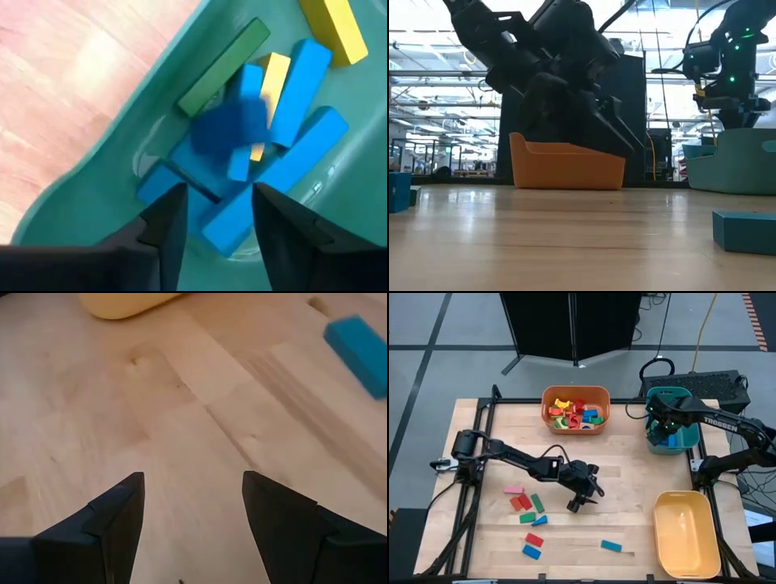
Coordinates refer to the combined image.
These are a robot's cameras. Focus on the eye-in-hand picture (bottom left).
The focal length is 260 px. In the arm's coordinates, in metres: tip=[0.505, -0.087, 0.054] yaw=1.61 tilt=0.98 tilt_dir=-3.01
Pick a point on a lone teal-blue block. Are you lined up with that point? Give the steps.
Lone teal-blue block: at (371, 355)
Where the gripper would land if lowered straight down: (202, 525)
Offset right in the image ~ 0.125 m
Offset up in the image ~ 0.104 m
Image right, in the arm's axes = (cos(yaw), sin(yaw)) = (cos(1.61), sin(1.61)) = (-0.039, 0.999)
Image up, in the arm's axes = (-sin(yaw), cos(yaw)) = (-0.999, -0.039)
Move = offset right * image right + offset up * image up = 0.125 * (-0.039, 0.999) + 0.104 * (-0.999, -0.039) = (-0.109, 0.121) m
New position = tip + move = (0.505, -0.087) + (-0.109, 0.121) = (0.396, 0.034) m
Length of the move = sqrt((-0.109)**2 + 0.121**2) = 0.163 m
Lined up (within 0.02 m)? 0.163 >= 0.02, so no
